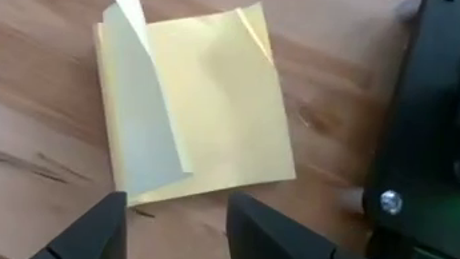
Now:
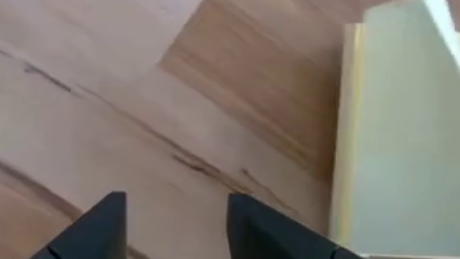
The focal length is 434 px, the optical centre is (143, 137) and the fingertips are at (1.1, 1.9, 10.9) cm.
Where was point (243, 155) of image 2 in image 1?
[37, 142]
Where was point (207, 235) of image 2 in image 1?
[19, 213]
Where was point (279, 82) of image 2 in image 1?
[56, 79]
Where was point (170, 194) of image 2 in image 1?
out of view
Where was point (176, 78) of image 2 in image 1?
out of view
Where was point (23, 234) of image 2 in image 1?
out of view
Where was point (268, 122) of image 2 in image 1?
[52, 111]
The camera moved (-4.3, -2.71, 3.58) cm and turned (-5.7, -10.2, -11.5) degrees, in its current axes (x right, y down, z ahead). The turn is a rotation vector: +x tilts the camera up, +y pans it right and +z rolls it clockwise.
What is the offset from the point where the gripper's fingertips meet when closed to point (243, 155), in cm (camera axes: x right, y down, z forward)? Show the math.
Match in image 1: (37, 142)
Lens distortion: small
Without the rotation = (37, 142) rotated by (5.7, 10.2, 11.5) degrees = (121, 86)
Shift in x = 121 − 243 = -122 px
Pixels from centre = 121 − 143 = -22 px
Depth = (focal length × move right − pixels from centre × move ahead) ÷ shift = (434 × (-4.3) − (-22) × 3.58) ÷ (-122) = (-1866.2 − (-78.76)) ÷ (-122) = -1787.44 ÷ (-122) = 14.7 cm
Right of the camera = (x − centre x) × depth ÷ focal length = (243 − 143) × 14.7 ÷ 434 = 3.4 cm
Down from the camera = (y − centre y) × depth ÷ focal length = (155 − 137) × 14.7 ÷ 434 = 0.6 cm
Offset = (right, down, depth) − fingertips = (3.4, 0.6, 14.7) − (1.1, 1.9, 10.9) = (2.3, -1.3, 3.8) cm
Between the fingers? no
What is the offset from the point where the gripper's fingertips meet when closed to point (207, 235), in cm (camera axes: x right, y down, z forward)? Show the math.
Match in image 1: (19, 213)
Lens distortion: small
Without the rotation = (19, 213) rotated by (5.7, 10.2, 11.5) degrees = (92, 150)
Shift in x = 92 − 207 = -115 px
Pixels from centre = 92 − 143 = -51 px
Depth = (focal length × move right − pixels from centre × move ahead) ÷ shift = (434 × (-4.3) − (-51) × 3.58) ÷ (-115) = (-1866.2 − (-182.58)) ÷ (-115) = -1683.62 ÷ (-115) = 14.6 cm
Right of the camera = (x − centre x) × depth ÷ focal length = (207 − 143) × 14.6 ÷ 434 = 2.2 cm
Down from the camera = (y − centre y) × depth ÷ focal length = (235 − 137) × 14.6 ÷ 434 = 3.3 cm
Offset = (right, down, depth) − fingertips = (2.2, 3.3, 14.6) − (1.1, 1.9, 10.9) = (1.1, 1.4, 3.7) cm
Between the fingers? no
